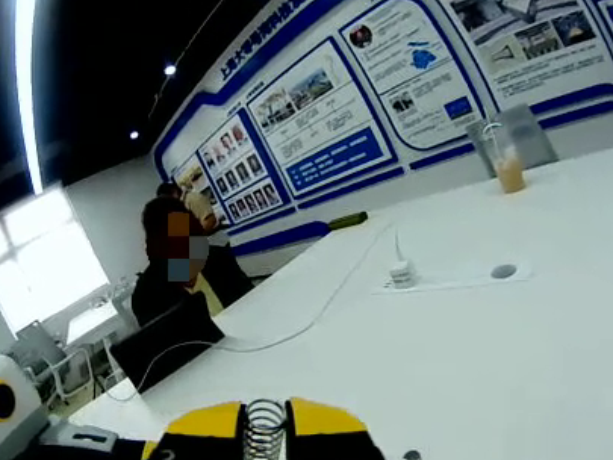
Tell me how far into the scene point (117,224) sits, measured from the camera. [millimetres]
4195 millimetres
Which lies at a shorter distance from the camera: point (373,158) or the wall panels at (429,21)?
The wall panels at (429,21)
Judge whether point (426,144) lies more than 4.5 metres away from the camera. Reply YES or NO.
NO
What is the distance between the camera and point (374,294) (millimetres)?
543 millimetres
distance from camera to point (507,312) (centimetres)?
31.9 centimetres
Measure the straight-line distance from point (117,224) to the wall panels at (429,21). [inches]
182.6 inches
